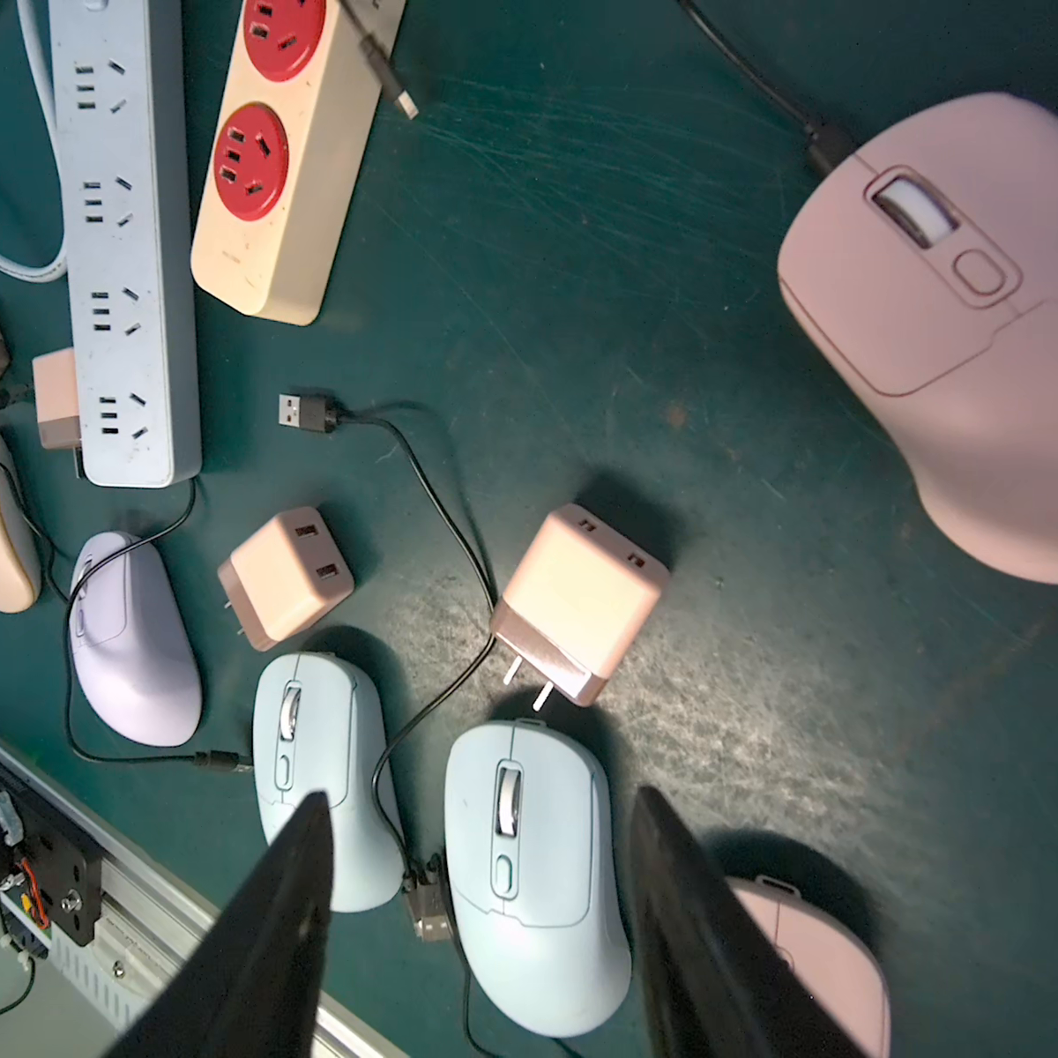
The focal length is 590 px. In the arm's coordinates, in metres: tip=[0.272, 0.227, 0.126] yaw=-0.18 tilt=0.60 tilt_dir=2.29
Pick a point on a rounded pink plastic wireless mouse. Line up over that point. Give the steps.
Rounded pink plastic wireless mouse: at (1024, 338)
Going straight down, the gripper lands at: (651, 630)
Offset right in the image ≈ 0.079 m
Offset up in the image ≈ 0.080 m
Image right, in the arm's axes = (cos(yaw), sin(yaw)) = (cos(-0.18), sin(-0.18)) = (0.984, -0.179)
Image up, in the arm's axes = (-sin(yaw), cos(yaw)) = (0.179, 0.984)
Move = offset right * image right + offset up * image up = 0.079 * (0.984, -0.179) + 0.080 * (0.179, 0.984) = (0.092, 0.065) m
Goal = tip + move = (0.272, 0.227) + (0.092, 0.065) = (0.364, 0.292) m
Length of the move = sqrt(0.092^2 + 0.065^2) = 0.113 m
Lined up already (within 0.02 m)? 0.113 >= 0.02, so no
